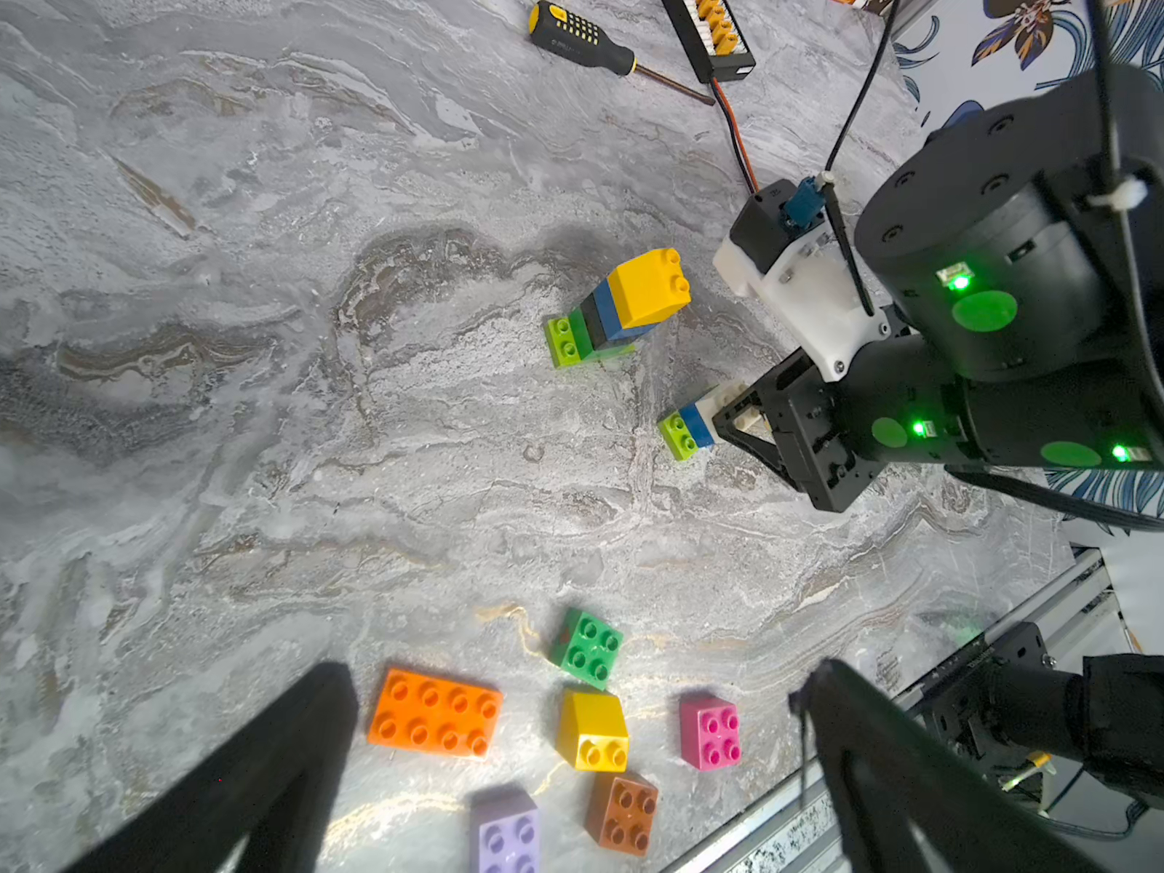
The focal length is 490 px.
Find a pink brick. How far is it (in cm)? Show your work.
Location: (709, 730)
Edges: (680, 733), (738, 729)
Apparent span = √((738 - 680)² + (733 - 729)²) = 58 px
True span ≈ 3.8 cm
Distance = focal length × true span / apparent span = 490 × 3.8 / 58 = 32.1 cm
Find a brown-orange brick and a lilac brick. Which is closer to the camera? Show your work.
Brown-orange brick: at (624, 813), depth ≈ 27.5 cm
Lilac brick: at (508, 835), depth ≈ 24.7 cm
Compare the depths: 24.7 < 27.5
Closer: lilac brick
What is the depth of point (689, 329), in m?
0.397
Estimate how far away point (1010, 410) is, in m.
0.185
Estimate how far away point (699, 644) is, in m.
0.338
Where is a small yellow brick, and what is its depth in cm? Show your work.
Location: (593, 728)
Edges: (558, 727), (628, 735)
Apparent span = √((628 - 558)² + (735 - 727)²) = 70 px
True span ≈ 4.0 cm
Distance = focal length × true span / apparent span = 490 × 4.0 / 70 = 28.0 cm
